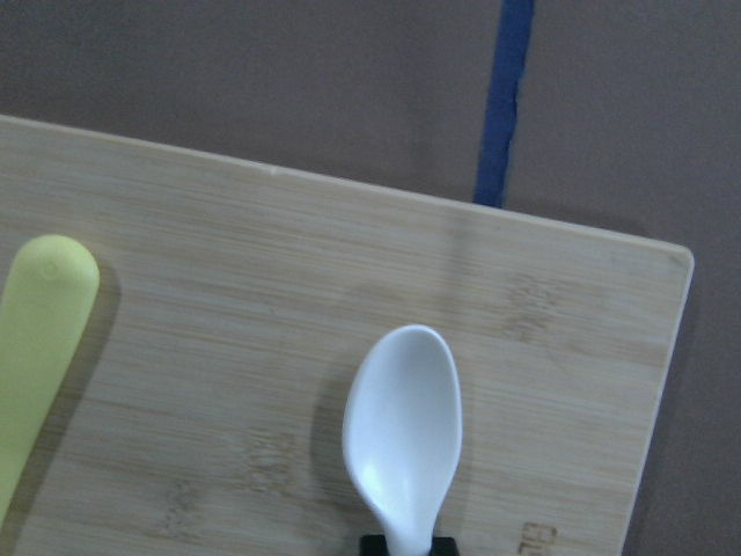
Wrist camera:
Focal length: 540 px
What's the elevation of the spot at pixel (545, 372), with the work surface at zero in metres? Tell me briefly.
Relative to the work surface, the height of the spot at pixel (545, 372) is 0.015 m.
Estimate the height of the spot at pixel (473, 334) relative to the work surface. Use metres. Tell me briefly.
Relative to the work surface, the height of the spot at pixel (473, 334) is 0.015 m.
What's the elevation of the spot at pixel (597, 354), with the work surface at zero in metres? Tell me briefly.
Relative to the work surface, the height of the spot at pixel (597, 354) is 0.016 m.
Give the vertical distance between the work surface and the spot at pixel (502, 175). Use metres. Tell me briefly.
Measured up from the work surface, the spot at pixel (502, 175) is at 0.000 m.
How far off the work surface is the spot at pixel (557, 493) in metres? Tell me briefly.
Relative to the work surface, the height of the spot at pixel (557, 493) is 0.015 m.
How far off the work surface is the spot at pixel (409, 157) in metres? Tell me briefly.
Relative to the work surface, the height of the spot at pixel (409, 157) is 0.000 m.
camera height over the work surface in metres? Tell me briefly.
The camera is 0.163 m above the work surface.
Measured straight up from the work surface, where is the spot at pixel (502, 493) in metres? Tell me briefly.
Relative to the work surface, the height of the spot at pixel (502, 493) is 0.015 m.
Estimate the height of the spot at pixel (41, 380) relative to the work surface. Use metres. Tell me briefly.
Relative to the work surface, the height of the spot at pixel (41, 380) is 0.020 m.
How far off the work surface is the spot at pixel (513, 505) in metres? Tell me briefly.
Relative to the work surface, the height of the spot at pixel (513, 505) is 0.015 m.
